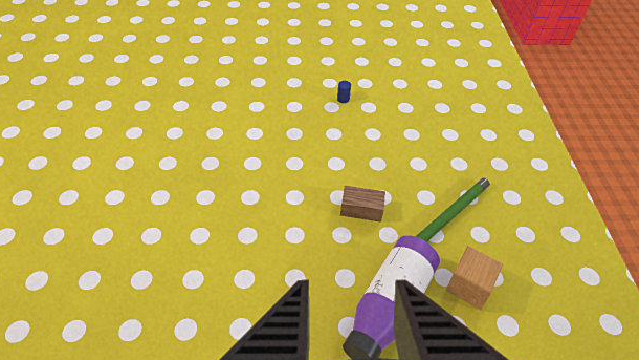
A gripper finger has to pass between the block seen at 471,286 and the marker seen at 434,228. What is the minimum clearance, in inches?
1.4
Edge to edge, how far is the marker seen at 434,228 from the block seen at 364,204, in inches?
1.5
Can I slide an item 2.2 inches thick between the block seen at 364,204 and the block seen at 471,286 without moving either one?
yes
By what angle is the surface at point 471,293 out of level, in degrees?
90
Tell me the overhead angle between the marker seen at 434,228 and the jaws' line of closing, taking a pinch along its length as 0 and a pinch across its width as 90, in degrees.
42
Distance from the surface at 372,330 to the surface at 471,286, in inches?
4.1
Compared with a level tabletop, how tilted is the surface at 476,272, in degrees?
0
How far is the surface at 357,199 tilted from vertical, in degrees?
89
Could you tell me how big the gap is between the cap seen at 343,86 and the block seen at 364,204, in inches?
6.0
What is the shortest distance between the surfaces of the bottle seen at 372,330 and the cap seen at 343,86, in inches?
8.8
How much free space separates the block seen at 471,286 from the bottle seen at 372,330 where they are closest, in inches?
0.6
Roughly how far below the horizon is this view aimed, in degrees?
51
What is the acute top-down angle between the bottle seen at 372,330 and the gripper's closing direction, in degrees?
57
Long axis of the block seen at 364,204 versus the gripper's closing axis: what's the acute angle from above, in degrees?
9
